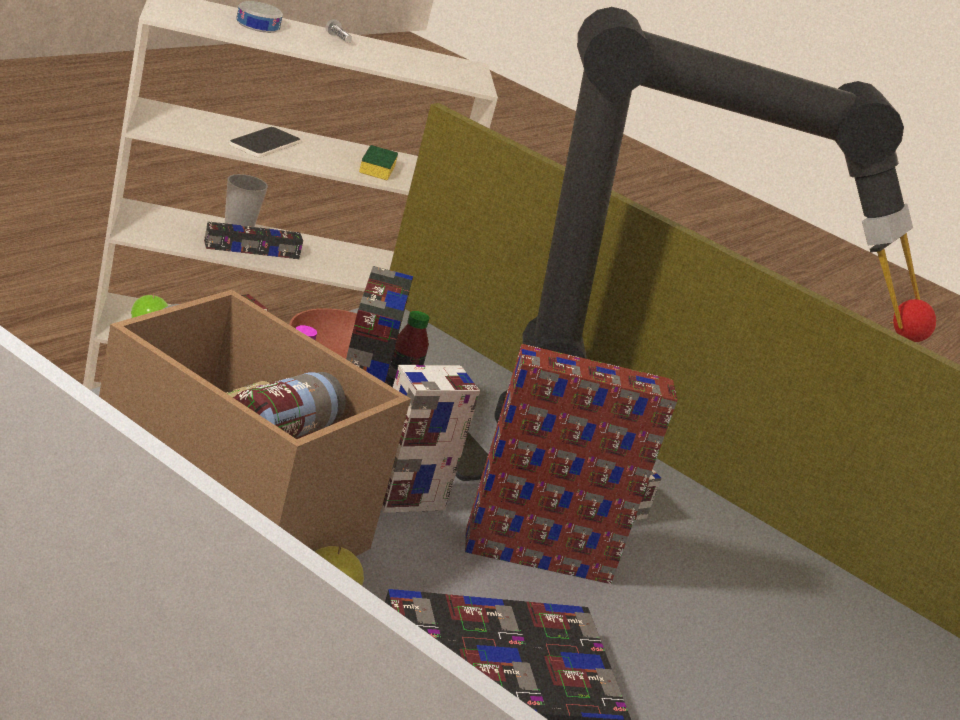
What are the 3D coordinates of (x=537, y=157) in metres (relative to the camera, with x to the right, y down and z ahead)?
(0.087, -0.306, 2.276)

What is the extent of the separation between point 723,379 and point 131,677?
1097 millimetres

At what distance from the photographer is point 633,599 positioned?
1.92 metres

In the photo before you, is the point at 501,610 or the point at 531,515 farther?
the point at 531,515

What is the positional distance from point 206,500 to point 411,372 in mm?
714

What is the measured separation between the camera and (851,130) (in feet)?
6.83

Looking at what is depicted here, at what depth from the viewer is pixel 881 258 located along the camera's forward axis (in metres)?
2.14

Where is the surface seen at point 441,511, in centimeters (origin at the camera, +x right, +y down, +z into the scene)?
(-5.1, 20.0, 199.0)

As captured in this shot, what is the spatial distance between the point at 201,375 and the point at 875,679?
0.94m

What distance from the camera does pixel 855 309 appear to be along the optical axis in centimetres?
555.3

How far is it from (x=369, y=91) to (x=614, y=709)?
4976 mm

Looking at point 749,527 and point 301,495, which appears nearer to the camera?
point 301,495

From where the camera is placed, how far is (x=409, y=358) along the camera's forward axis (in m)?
2.18

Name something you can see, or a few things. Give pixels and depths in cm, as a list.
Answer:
- jar [298, 402]: 173.1 cm

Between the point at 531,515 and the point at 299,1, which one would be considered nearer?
the point at 531,515

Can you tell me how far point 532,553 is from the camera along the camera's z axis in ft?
6.30

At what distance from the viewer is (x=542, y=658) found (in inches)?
66.91

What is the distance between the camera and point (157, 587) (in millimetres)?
1276
